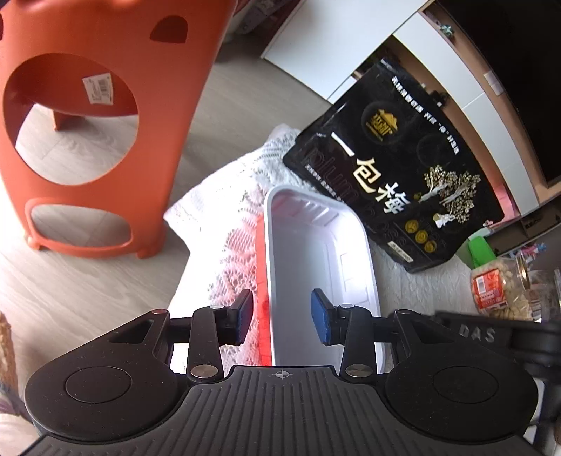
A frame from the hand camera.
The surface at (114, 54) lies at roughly 0.15 m from the camera.
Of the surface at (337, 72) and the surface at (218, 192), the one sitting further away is the surface at (337, 72).
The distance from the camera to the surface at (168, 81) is 0.21 m.
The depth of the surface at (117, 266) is 0.50 m.
